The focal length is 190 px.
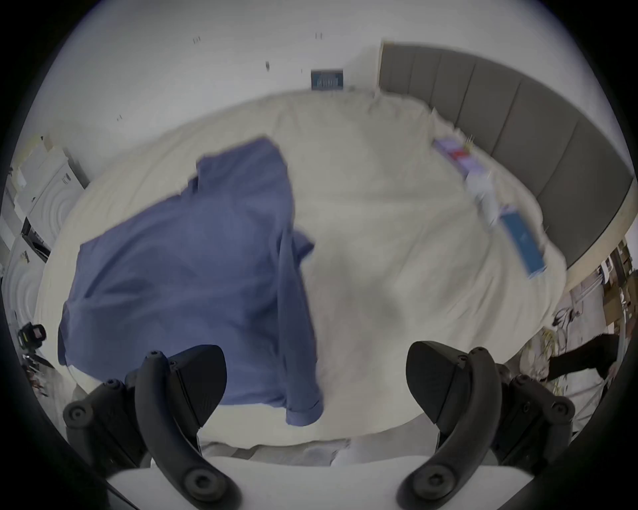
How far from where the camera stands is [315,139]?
1.180 ft

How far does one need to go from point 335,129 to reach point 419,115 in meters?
0.33

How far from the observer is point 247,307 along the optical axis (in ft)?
0.63

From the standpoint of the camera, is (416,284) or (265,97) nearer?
(416,284)

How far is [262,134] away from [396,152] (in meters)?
0.32

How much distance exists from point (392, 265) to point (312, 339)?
4.82 inches

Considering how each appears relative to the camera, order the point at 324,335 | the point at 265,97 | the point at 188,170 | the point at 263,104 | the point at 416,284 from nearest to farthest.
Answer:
the point at 324,335, the point at 416,284, the point at 188,170, the point at 263,104, the point at 265,97

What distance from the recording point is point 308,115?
1.488 ft

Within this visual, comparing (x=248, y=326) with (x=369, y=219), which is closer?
(x=248, y=326)

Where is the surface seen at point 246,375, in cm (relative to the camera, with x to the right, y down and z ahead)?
(-7.2, 11.8, 15.3)

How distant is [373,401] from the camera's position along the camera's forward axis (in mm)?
141

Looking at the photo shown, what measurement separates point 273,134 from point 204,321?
41.9 cm

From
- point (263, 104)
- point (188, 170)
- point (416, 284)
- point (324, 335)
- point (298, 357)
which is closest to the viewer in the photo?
point (298, 357)

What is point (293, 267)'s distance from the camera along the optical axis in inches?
8.07

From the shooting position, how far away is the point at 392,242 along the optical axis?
227 millimetres

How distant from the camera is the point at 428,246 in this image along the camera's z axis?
22.2cm

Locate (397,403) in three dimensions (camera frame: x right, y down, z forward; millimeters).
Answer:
(77, 145, 138)

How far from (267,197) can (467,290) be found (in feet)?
0.98

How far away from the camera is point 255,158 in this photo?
0.32 metres

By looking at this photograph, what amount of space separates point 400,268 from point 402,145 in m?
0.30

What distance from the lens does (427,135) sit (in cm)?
37.5

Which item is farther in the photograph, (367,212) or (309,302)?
(367,212)

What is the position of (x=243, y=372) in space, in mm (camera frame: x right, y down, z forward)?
(-76, 116, 155)
